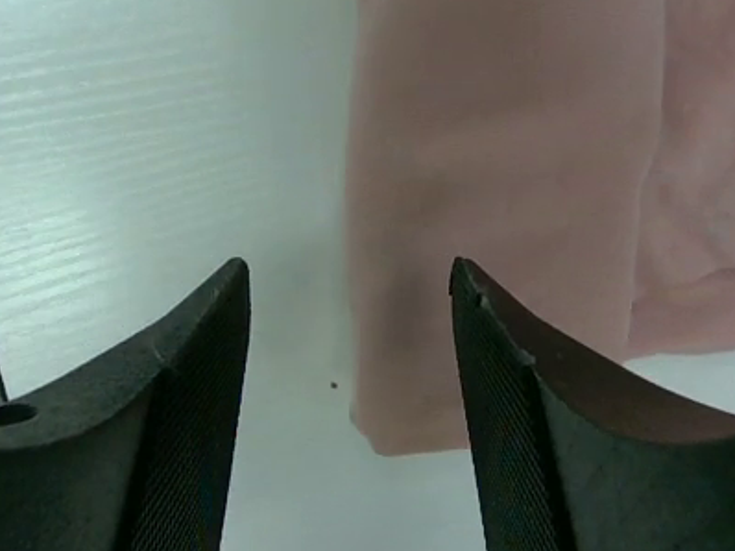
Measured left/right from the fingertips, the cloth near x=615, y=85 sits 7.1 centimetres to the right.
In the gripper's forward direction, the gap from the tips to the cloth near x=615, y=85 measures 6.0 centimetres.
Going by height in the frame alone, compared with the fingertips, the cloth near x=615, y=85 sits higher.
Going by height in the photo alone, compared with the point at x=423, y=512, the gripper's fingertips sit higher.
